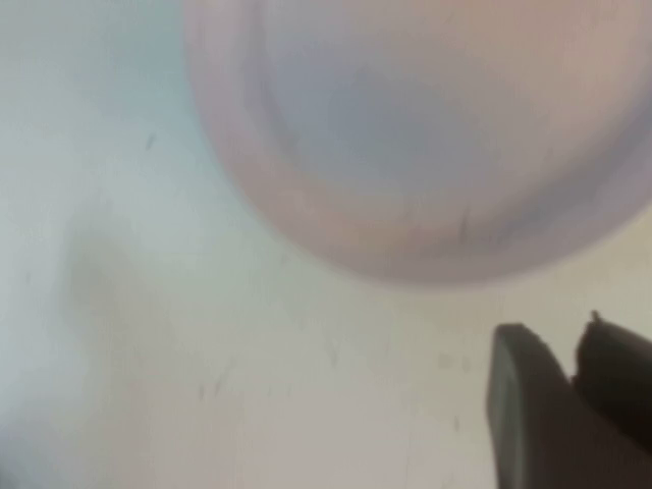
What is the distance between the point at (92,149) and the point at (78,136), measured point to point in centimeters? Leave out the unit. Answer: 1.2
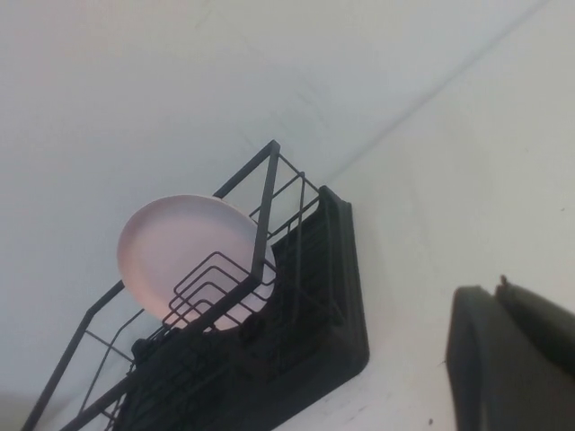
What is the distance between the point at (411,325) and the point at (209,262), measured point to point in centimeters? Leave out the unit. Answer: 26.5
